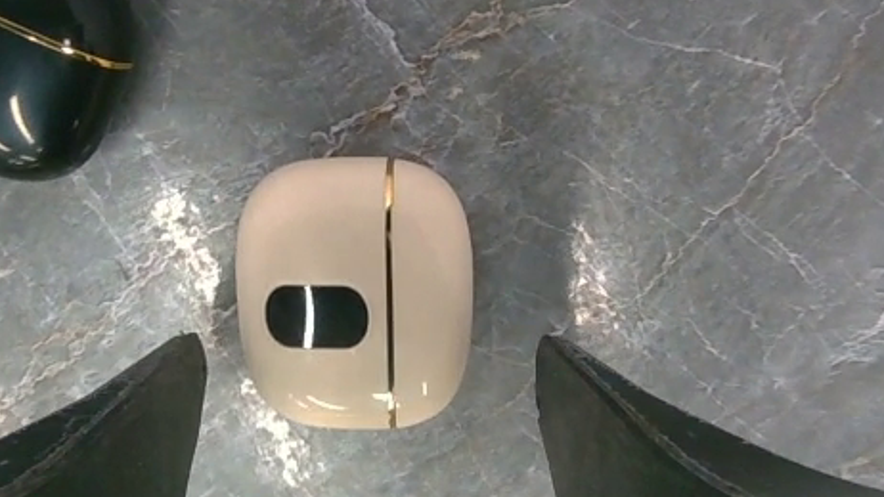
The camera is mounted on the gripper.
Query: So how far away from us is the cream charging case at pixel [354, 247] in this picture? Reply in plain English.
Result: It's 5 in away.
